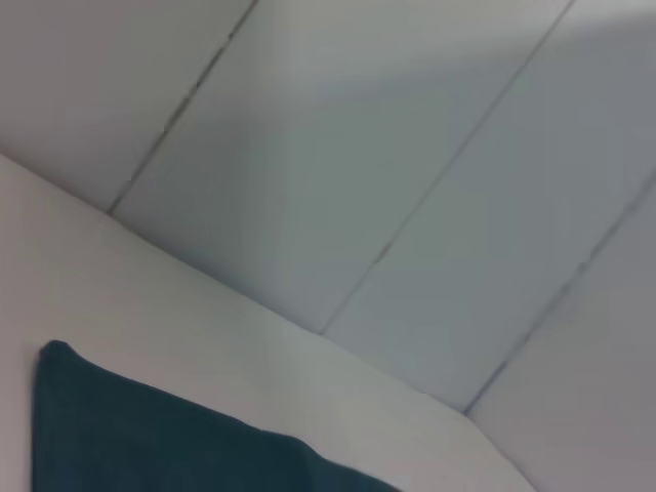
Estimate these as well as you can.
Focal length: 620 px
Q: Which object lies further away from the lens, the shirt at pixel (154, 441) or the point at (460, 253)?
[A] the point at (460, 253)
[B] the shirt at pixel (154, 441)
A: A
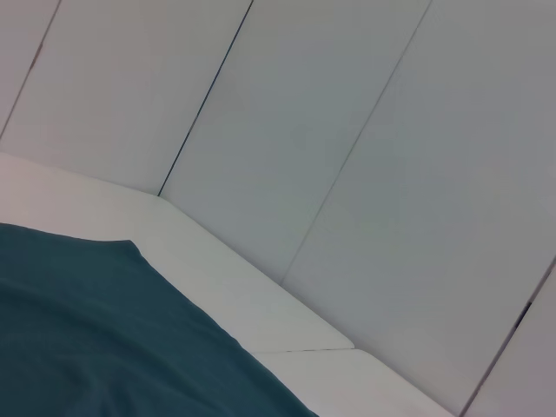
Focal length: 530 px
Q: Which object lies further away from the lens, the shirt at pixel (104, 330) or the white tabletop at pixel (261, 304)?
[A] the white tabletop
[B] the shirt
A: A
